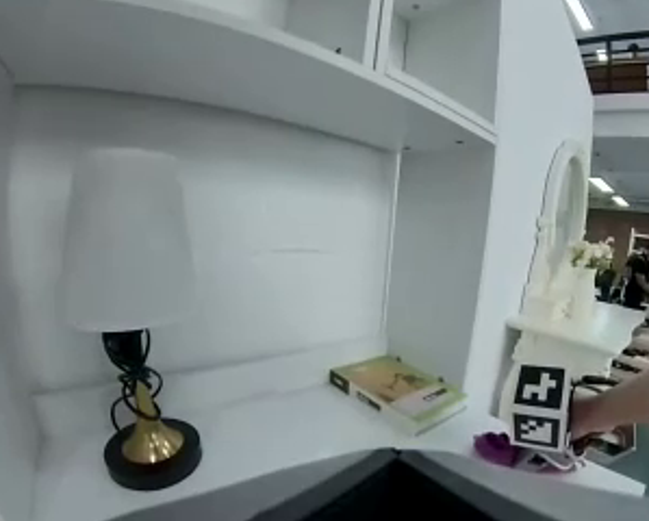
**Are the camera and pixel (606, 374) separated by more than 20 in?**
Yes.

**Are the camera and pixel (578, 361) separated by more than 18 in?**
Yes.

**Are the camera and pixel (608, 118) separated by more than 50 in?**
Yes.

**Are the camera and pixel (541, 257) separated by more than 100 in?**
No.

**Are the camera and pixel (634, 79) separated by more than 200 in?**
No.

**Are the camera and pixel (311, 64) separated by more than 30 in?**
No.

